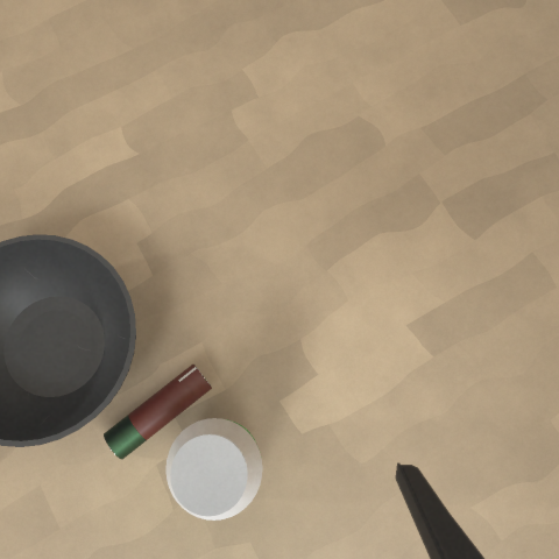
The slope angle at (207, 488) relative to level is 0 degrees.
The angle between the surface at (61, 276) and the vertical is 42 degrees.
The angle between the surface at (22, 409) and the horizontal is 47 degrees.
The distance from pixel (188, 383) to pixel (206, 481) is 10.3 centimetres.
